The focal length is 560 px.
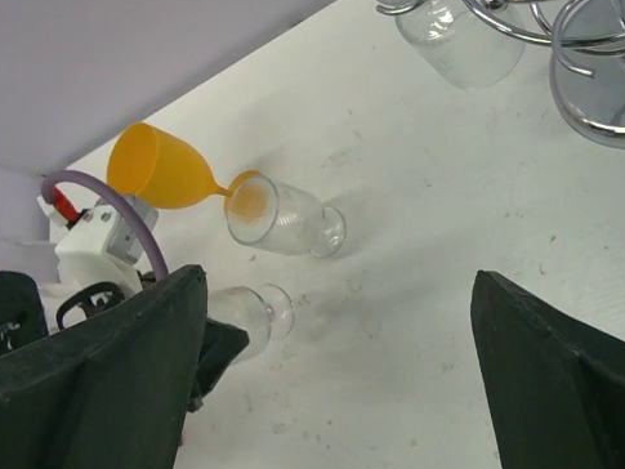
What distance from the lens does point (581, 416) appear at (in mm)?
79

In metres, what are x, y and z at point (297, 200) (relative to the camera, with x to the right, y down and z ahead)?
(-0.014, -0.033, 0.540)

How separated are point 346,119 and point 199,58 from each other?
263 mm

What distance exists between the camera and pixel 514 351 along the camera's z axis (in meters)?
0.110

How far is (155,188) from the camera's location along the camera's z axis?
56.1 cm

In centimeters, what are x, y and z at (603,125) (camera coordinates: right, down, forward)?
(23.8, -8.9, 43.7)

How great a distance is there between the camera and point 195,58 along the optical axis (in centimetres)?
76.5

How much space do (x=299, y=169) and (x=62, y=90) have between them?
38.2 centimetres

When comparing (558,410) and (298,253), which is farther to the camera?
(298,253)

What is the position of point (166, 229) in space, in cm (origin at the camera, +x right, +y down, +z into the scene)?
(-19.9, -0.7, 78.8)

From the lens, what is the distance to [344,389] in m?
0.564

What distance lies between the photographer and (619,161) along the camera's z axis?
440 mm

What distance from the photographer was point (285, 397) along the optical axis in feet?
1.994

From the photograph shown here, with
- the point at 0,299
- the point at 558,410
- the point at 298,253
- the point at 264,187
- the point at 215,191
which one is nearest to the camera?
the point at 558,410

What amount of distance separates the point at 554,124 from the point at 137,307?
45.7 centimetres

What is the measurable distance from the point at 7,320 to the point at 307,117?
44.1 centimetres

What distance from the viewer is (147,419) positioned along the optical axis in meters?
0.108

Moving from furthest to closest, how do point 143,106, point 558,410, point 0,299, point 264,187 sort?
point 143,106 > point 264,187 > point 0,299 > point 558,410

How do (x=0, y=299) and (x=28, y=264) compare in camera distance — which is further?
(x=28, y=264)

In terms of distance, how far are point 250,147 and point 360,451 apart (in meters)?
0.383

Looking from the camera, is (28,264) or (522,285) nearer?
(522,285)

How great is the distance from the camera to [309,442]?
1.897 ft

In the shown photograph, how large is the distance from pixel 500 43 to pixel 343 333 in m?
0.333
